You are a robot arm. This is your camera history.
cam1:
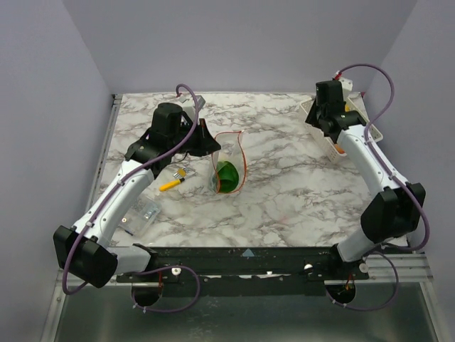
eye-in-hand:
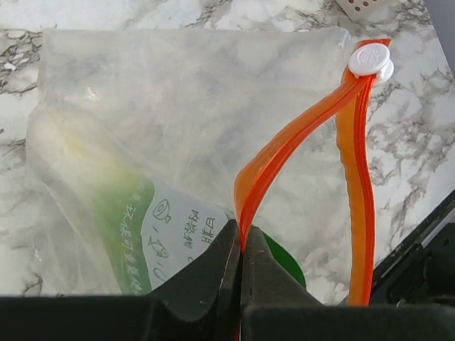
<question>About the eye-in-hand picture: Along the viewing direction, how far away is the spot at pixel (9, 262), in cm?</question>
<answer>33.4</answer>
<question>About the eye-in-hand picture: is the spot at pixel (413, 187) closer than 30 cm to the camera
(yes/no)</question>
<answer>no</answer>
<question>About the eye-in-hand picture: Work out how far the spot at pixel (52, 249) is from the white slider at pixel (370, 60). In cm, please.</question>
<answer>31.2</answer>
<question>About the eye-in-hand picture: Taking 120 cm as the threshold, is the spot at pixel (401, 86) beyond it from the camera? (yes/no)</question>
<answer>no</answer>
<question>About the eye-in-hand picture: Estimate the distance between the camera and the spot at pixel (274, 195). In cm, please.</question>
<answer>46.4</answer>
